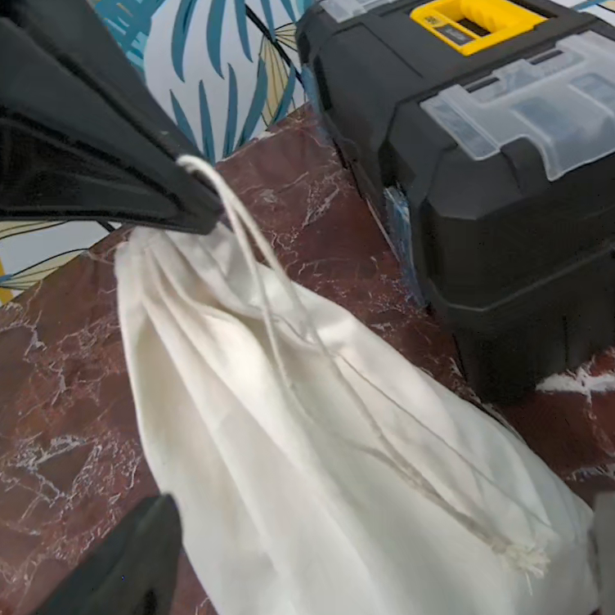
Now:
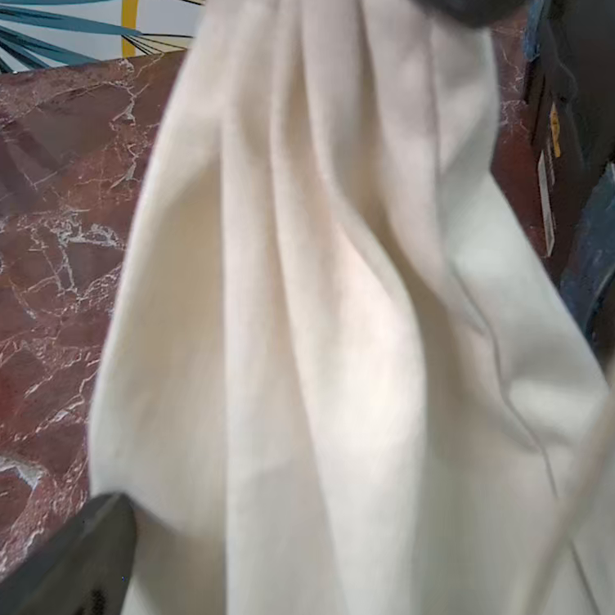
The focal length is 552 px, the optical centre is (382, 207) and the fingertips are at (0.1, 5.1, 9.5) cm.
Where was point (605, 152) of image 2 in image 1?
[381, 184]
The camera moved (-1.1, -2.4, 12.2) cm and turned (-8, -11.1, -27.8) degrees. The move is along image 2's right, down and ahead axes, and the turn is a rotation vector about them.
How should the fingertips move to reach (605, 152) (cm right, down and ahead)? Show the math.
In image 1: (381, 184)
Lens distortion: small
With the camera's turn undone = (381, 184) rotated by (8, 11.1, 27.8) degrees = (516, 136)
Shift in x = 516 - 605 = -89 px
Pixels from centre = 516 - 382 = 134 px
Depth = (focal length × move right - pixels from centre × move ahead) / shift = (552 × (-1.1) - 134 × 12.2) / (-89) = (-607.2 - 1634.8) / (-89) = -2242 / (-89) = 25.2 cm
Right of the camera ≈ 10.2 cm
Down from the camera ≈ -2.3 cm
From the fingertips = (right, down, depth) - fingertips = (10.2, -2.3, 25.2) - (0.1, 5.1, 9.5) = (10.1, -7.4, 15.7) cm
Is that point where the fingertips would close? no
